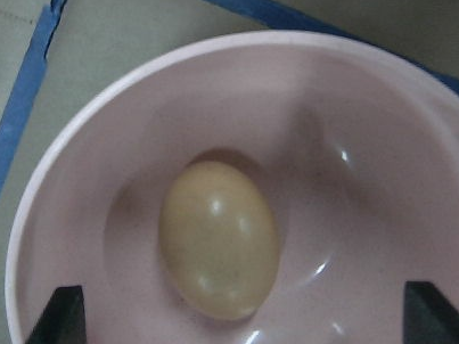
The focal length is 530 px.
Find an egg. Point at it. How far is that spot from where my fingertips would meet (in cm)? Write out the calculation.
Where the fingertips would meet: at (239, 298), depth ≈ 16.0 cm
Egg: at (216, 227), depth ≈ 18.2 cm
Ahead = object depth - fingertip depth = 18.2 - 16.0 = 2.2 cm
Right of the fingertips ≈ -0.6 cm
Down from the fingertips ≈ -1.7 cm
Distance = √(ahead² + right² + down²) = √(2.2² + (-0.6)² + (-1.7)²) = 2.8 cm
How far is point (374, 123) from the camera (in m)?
0.178
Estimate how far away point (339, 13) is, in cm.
20.2
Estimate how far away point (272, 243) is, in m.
0.186
